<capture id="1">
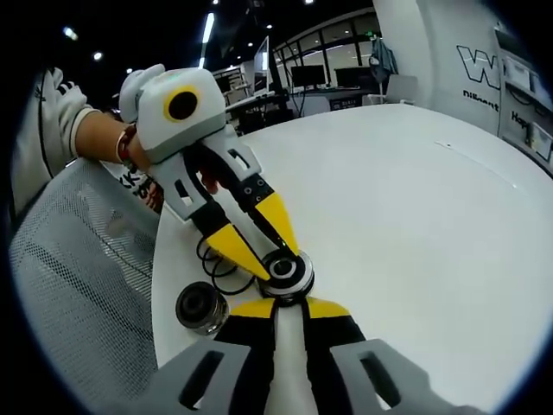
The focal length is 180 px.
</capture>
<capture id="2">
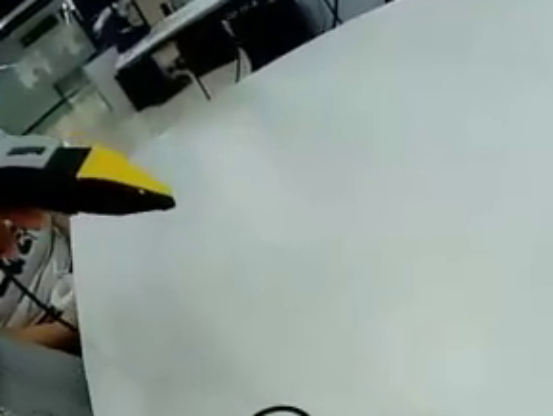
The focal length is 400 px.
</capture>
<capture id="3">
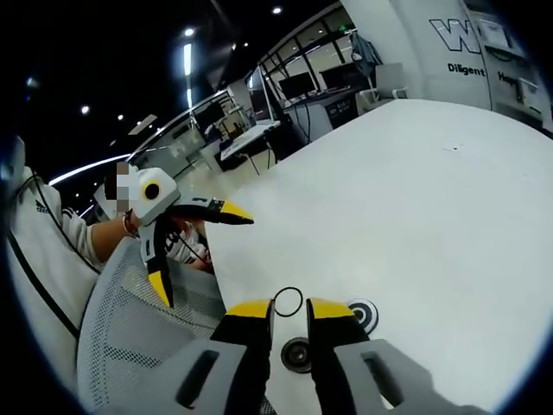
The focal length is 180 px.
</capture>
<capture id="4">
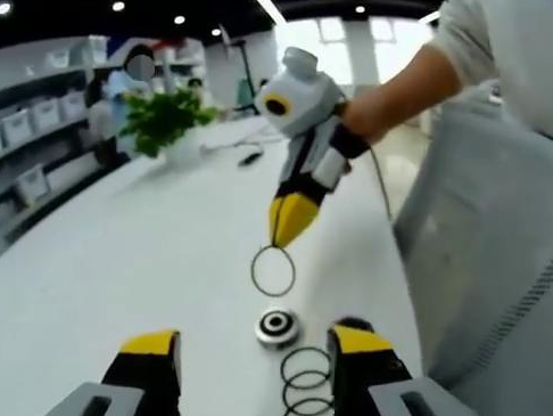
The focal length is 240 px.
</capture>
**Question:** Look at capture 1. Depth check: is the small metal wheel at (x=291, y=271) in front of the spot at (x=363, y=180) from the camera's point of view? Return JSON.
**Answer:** {"result": true}

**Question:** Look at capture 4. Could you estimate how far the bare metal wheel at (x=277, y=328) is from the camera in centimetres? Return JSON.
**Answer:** {"result_cm": 19.4}

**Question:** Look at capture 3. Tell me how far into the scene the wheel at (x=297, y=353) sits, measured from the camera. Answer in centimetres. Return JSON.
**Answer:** {"result_cm": 14.6}

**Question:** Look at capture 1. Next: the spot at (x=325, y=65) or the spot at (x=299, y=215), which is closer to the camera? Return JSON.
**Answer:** {"result": "spot at (x=299, y=215)"}

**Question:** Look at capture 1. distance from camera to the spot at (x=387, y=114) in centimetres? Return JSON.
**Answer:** {"result_cm": 52.0}

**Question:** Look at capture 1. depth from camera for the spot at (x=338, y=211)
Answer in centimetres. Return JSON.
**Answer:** {"result_cm": 18.7}

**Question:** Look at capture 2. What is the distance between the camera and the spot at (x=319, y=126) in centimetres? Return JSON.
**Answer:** {"result_cm": 34.3}

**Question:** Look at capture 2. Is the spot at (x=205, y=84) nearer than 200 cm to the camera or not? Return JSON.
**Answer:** {"result": false}

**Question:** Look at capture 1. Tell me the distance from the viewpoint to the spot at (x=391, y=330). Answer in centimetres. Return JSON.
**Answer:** {"result_cm": 8.7}

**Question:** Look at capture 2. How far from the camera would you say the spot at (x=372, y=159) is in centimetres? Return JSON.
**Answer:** {"result_cm": 27.5}

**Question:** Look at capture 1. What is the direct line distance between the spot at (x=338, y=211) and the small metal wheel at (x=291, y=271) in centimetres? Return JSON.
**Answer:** {"result_cm": 9.3}

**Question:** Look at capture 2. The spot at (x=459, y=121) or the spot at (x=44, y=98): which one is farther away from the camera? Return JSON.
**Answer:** {"result": "spot at (x=44, y=98)"}

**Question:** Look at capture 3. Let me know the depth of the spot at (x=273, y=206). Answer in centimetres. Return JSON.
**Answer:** {"result_cm": 41.8}

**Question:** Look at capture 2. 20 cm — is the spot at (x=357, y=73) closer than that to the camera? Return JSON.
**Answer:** {"result": false}

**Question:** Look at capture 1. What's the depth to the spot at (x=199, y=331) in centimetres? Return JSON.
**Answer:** {"result_cm": 10.2}

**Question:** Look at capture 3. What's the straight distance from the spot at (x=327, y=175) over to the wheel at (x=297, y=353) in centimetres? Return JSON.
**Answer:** {"result_cm": 36.7}

